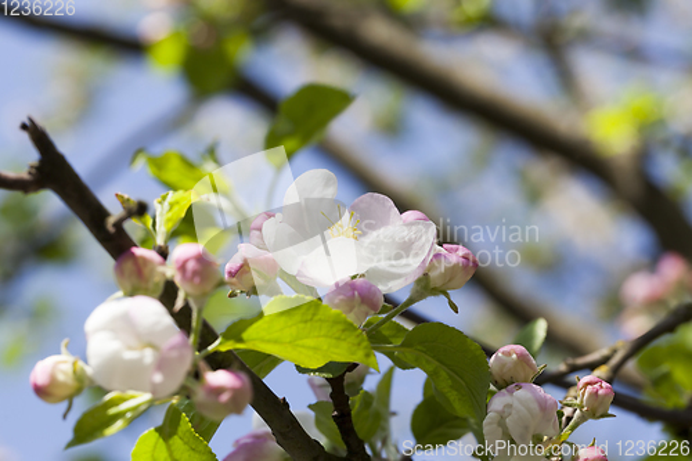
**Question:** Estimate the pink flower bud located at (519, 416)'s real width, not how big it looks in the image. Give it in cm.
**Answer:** My estimate is 2.0cm.

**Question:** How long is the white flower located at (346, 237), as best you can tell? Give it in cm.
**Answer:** Best guess, 4.4cm.

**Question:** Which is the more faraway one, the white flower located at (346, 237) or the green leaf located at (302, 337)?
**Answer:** The white flower sits farther back.

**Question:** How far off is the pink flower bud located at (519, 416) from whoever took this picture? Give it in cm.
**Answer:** I'd estimate 23.9cm.

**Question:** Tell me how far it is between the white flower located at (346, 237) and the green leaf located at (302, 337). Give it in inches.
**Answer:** Roughly 1.7in in a straight line.

